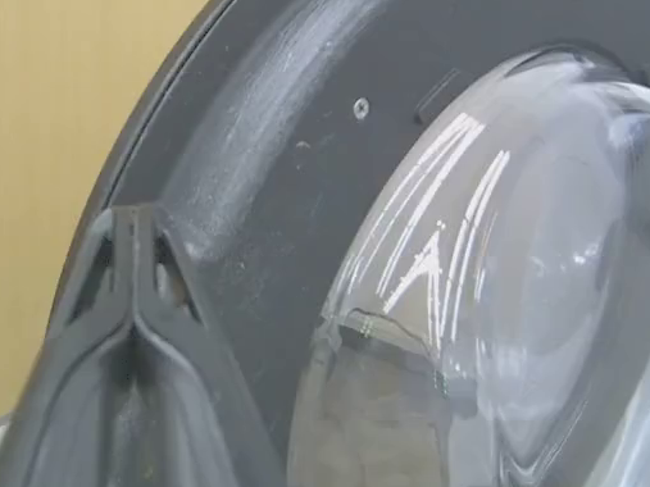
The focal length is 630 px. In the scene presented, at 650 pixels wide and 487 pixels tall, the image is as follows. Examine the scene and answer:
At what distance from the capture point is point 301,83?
21.8 centimetres

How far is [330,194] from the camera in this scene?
237 millimetres

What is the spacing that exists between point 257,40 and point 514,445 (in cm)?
18.2

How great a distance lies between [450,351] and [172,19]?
81.1 cm

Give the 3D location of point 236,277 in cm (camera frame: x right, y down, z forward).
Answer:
(-3.0, 1.2, 21.4)

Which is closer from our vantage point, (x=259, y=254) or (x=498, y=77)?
(x=259, y=254)

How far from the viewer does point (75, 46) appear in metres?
0.77

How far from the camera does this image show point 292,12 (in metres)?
0.22

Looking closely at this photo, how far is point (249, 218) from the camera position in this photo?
0.21 meters

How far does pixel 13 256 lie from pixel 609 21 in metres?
0.72

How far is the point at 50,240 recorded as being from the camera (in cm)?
83.1

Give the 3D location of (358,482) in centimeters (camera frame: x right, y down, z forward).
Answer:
(1.1, 9.2, 26.0)

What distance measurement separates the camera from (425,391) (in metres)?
0.25

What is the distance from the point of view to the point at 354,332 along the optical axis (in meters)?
0.25

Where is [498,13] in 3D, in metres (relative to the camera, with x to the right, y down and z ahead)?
(0.069, -0.094, 0.276)

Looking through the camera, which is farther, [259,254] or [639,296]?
[639,296]

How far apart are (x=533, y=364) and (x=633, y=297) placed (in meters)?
0.06

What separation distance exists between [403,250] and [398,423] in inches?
2.54

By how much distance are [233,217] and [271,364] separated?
5.7cm

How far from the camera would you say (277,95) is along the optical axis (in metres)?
0.22

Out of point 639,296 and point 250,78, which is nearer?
point 250,78
